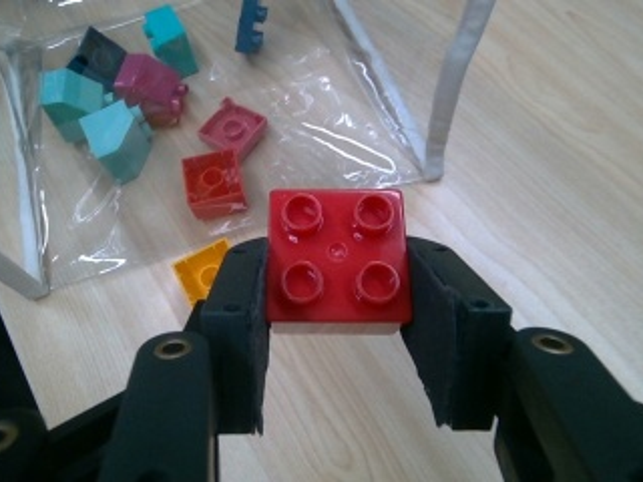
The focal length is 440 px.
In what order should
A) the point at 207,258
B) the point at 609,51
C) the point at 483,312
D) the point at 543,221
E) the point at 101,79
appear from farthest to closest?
the point at 609,51 > the point at 101,79 > the point at 543,221 > the point at 207,258 > the point at 483,312

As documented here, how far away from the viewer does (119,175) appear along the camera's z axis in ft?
0.85

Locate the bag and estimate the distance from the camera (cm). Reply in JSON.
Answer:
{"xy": [205, 121], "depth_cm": 28.3}

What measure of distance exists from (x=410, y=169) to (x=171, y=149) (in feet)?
0.49

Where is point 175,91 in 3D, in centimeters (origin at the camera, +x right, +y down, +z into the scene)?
(-9.4, -9.6, 27.6)

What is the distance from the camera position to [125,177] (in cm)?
26.2

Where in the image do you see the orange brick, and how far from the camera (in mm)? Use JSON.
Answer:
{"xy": [201, 270], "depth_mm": 223}

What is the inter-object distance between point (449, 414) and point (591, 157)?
0.821ft

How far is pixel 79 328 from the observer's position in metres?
0.23

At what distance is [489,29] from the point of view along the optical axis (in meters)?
0.31

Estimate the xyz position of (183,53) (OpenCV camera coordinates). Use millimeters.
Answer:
(-91, -124, 283)

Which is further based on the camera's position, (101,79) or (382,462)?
(101,79)

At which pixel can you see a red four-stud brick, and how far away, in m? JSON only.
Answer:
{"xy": [336, 260], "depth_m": 0.098}

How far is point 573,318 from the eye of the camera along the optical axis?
232 mm

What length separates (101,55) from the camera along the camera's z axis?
280mm

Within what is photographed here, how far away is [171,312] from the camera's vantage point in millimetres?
235

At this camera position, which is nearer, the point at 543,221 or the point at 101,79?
the point at 543,221

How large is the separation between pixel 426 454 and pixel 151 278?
0.17 meters

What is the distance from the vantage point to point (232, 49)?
0.31 meters
